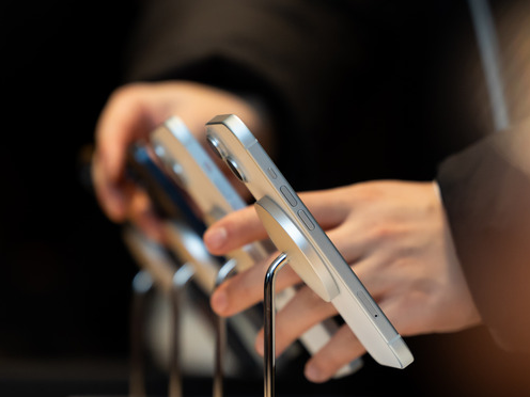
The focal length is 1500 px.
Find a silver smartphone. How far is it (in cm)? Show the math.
Pixel: (219, 206)
Edge pixels: (161, 125), (345, 375)
Size in pixels = sqrt((345 - 161)**2 + (375 - 125)**2) = 310 px
True size ~ 16.2 cm
Distance from the camera = focal length * true size / size in pixels = 1500 * 16.2 / 310 = 78.4 cm
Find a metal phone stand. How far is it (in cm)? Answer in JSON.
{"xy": [305, 271], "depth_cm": 67.1}
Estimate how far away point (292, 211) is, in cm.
64.9
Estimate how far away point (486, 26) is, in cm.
97.0
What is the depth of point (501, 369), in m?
1.00
